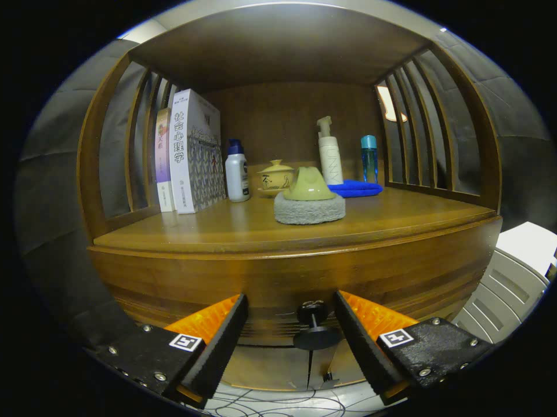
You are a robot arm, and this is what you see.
Measured from the camera, the closer of the surface at x=225, y=157 and the surface at x=328, y=174 is the surface at x=328, y=174.
The depth at the surface at x=329, y=240 is 0.142 meters.
Between the surface at x=382, y=107 and the surface at x=388, y=291, the greater distance from the camera belongs to the surface at x=382, y=107.
The depth at the surface at x=292, y=216 is 0.181 meters.
From the lens, the surface at x=266, y=225 is about 0.188 meters away.
The vector from the surface at x=292, y=216 to the surface at x=225, y=157 has a length of 0.346 meters.
